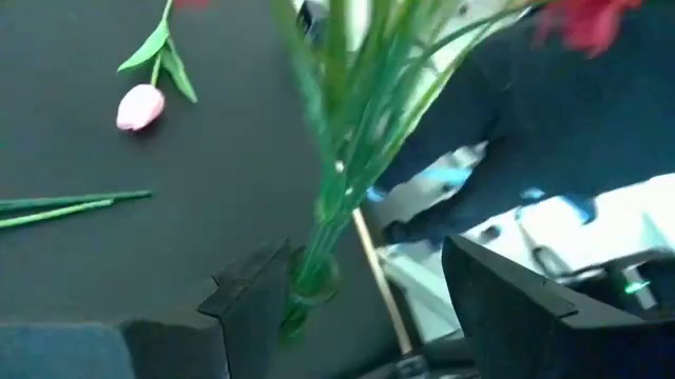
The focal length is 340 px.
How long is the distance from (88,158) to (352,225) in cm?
26.7

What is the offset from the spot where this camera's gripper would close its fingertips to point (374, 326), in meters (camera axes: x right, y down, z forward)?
(0.026, 0.120, 0.241)

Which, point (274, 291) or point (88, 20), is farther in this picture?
point (88, 20)

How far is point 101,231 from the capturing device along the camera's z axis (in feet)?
0.925

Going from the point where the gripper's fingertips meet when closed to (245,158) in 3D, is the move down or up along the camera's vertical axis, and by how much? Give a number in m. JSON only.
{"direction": "up", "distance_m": 0.056}

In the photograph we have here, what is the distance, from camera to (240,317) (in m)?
0.066

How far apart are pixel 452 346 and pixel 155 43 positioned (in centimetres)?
42.4

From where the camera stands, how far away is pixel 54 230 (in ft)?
0.879

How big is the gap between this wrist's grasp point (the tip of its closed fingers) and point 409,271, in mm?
240

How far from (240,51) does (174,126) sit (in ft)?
0.501

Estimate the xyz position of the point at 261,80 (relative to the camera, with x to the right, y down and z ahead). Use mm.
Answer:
(-100, -143, 435)

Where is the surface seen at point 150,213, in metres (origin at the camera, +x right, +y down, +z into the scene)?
(-0.170, 0.019, 0.305)

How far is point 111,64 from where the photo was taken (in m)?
0.353

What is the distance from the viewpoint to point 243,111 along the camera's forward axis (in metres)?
0.401

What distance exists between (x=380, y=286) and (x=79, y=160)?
313 mm

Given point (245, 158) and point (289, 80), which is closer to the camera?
point (245, 158)

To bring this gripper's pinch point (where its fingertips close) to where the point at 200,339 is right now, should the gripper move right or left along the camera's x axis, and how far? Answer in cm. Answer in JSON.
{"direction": "left", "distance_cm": 3.1}

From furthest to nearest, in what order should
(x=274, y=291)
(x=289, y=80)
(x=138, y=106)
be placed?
(x=289, y=80) > (x=138, y=106) > (x=274, y=291)

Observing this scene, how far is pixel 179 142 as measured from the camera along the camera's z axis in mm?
348

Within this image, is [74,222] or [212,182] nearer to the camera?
[74,222]

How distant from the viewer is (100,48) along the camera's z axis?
1.168ft

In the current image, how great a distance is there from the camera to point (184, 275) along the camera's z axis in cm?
29.5

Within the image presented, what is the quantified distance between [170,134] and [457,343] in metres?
0.332

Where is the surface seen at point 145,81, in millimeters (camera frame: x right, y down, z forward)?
(-208, -118, 361)

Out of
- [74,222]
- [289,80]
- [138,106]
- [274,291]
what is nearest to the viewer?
[274,291]

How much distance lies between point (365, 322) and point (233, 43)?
14.91 inches

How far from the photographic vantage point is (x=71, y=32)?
0.350 metres
